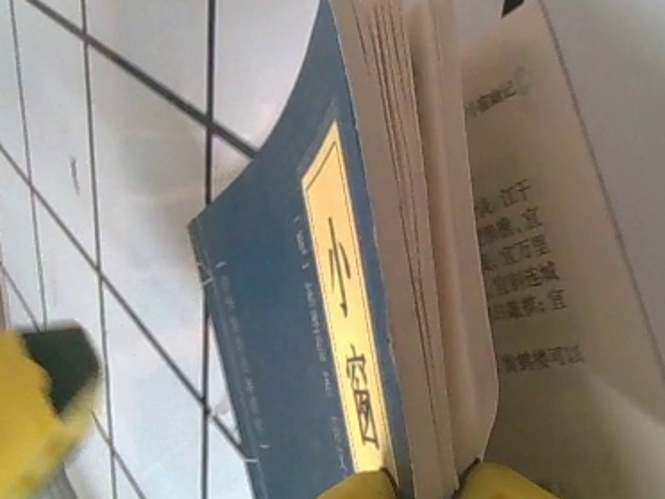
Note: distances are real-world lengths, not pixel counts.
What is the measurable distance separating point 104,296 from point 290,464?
0.192 m

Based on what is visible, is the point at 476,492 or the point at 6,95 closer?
the point at 476,492

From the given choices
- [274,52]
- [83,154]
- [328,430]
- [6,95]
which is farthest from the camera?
[6,95]

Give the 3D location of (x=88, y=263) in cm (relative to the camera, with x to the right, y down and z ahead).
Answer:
(-10.9, 0.6, 33.1)

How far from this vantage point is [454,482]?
0.269 ft

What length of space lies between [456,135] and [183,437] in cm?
21.9

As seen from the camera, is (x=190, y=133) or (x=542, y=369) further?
(x=190, y=133)

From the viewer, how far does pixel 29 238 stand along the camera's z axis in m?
0.420

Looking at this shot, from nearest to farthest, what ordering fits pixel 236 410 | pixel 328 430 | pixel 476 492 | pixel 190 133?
pixel 476 492 < pixel 328 430 < pixel 236 410 < pixel 190 133

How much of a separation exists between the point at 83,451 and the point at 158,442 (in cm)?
14.8

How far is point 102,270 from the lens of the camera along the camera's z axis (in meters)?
0.316

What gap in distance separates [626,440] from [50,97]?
0.295m

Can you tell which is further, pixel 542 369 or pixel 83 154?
pixel 83 154

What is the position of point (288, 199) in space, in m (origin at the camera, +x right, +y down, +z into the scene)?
(-0.007, -0.009, 0.125)

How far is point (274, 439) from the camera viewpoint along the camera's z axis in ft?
0.530

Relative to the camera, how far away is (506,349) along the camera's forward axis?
12.1 centimetres

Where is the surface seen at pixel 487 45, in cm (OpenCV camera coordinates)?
(2.5, -3.3, 11.2)

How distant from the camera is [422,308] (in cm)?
8.4

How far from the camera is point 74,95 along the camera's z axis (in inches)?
11.69

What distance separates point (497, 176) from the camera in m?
0.116

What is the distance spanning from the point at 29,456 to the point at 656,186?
153 millimetres

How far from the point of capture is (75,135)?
1.003ft
